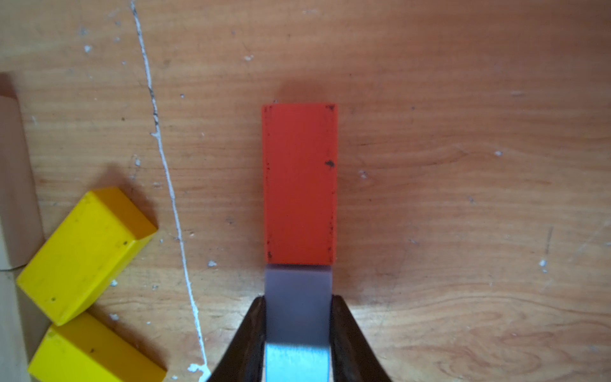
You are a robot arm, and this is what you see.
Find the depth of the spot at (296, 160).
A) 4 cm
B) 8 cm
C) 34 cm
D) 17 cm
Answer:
B
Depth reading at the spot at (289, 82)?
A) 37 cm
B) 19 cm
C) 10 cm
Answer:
C
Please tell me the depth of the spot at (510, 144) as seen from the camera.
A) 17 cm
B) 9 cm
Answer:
B
